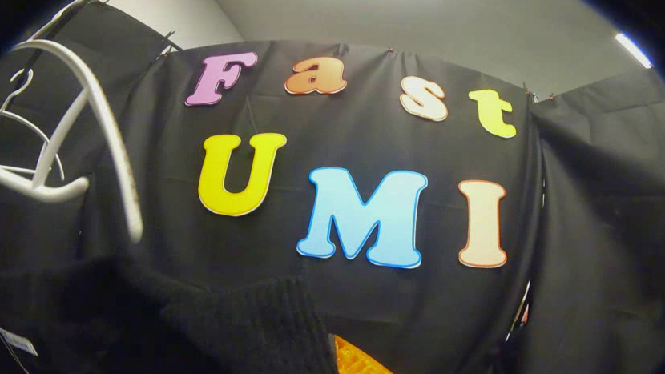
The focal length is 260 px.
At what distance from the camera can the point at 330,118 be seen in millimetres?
818

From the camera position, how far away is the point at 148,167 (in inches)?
30.75

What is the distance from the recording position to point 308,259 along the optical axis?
64.4cm

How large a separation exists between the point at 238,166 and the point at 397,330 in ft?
2.336

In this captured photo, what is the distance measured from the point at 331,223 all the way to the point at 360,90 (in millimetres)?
552

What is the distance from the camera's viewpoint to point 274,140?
0.796 metres

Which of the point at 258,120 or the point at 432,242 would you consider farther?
the point at 258,120

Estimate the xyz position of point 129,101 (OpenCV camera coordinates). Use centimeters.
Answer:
(-90.7, -50.5, 84.6)

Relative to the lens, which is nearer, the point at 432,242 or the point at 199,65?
the point at 432,242

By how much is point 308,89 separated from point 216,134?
1.212 ft

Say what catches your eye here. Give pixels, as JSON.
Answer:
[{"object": "garment", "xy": [257, 331]}]

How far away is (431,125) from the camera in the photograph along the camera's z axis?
0.790m

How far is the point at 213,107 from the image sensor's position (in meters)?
0.865

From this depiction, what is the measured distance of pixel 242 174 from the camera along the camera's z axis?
74.9cm

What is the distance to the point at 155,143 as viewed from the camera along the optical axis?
32.22 inches

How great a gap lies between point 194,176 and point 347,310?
0.655 meters

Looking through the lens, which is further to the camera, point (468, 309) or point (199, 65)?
point (199, 65)

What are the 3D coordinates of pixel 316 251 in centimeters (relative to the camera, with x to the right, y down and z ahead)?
(-4.3, 18.9, 65.0)
